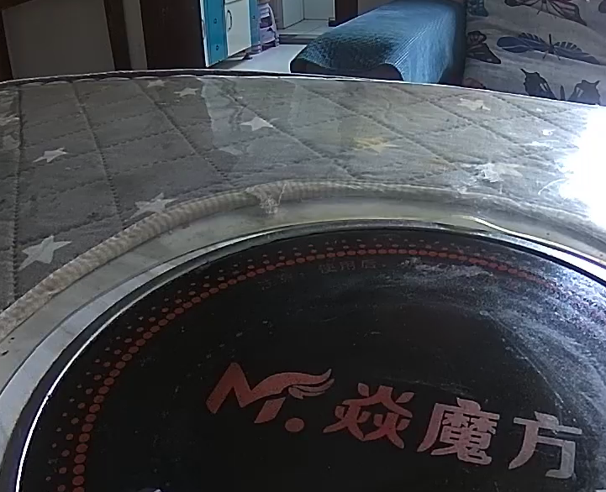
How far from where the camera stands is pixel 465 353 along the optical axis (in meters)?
0.196

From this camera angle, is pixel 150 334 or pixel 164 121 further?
pixel 164 121

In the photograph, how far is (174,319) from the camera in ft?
0.737

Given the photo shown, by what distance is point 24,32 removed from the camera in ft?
7.506

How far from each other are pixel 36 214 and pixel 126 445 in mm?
180

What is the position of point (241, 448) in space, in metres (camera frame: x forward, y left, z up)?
(0.169, 0.018, -0.056)

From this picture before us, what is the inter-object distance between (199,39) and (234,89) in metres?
2.133

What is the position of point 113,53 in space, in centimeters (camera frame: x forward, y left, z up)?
(229.6, 74.6, 76.9)

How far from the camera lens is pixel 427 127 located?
0.377 meters

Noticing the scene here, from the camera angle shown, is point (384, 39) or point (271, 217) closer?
point (271, 217)

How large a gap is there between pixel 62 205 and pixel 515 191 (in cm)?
23.2

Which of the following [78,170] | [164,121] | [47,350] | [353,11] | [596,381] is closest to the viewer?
[596,381]

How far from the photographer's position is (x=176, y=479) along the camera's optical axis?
0.160 metres

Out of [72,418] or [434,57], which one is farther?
[434,57]

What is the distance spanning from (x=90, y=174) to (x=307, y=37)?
354.7 centimetres

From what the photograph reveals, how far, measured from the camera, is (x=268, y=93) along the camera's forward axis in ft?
1.493

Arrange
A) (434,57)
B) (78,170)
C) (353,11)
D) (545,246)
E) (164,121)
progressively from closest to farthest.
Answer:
(545,246), (78,170), (164,121), (434,57), (353,11)

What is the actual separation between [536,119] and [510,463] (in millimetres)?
291

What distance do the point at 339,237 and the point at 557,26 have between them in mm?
1456

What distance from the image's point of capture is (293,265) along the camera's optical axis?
0.819ft

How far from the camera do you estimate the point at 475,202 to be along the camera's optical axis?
0.929 ft

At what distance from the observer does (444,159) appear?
331mm

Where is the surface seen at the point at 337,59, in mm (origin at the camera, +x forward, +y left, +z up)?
(1146, -58, 355)
